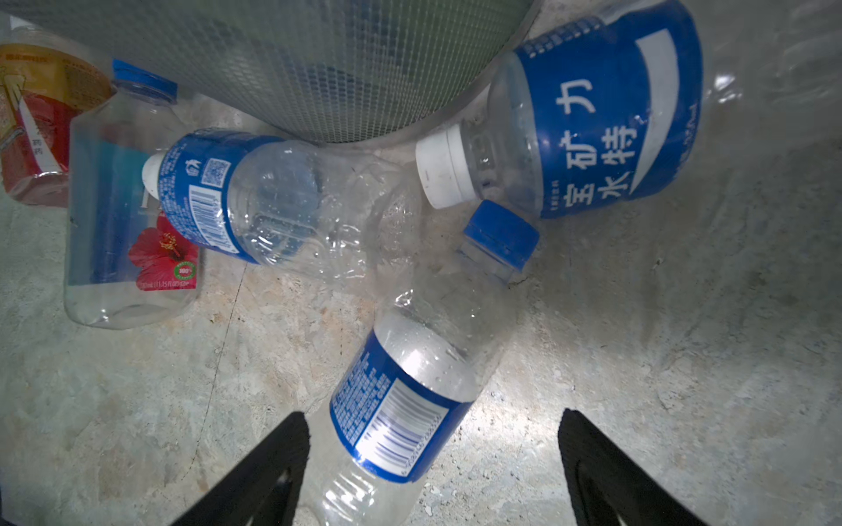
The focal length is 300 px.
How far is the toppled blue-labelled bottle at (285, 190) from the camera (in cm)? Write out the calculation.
Actual size ≈ 5.7 cm
Opposite edges: (263, 264), (301, 141)
Apparent size = √((301 − 263)² + (264 − 141)²) = 129 px
Distance = focal length × actual size ÷ apparent size = 300 × 5.7 ÷ 129 = 13.3 cm
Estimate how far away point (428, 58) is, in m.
0.114
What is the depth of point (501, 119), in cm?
10.3
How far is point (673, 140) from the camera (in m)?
0.089
